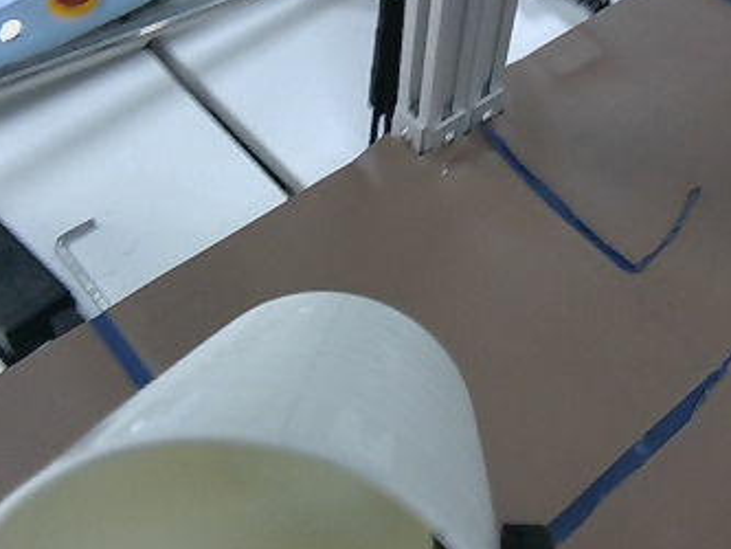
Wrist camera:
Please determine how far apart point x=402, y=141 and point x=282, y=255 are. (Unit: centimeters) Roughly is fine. 11
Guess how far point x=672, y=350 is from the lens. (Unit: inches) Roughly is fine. 21
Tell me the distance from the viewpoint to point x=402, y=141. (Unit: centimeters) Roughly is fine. 61
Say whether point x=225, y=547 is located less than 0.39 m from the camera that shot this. Yep
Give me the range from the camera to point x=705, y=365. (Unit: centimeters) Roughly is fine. 54
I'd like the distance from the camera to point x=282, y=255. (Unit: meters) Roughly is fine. 0.57
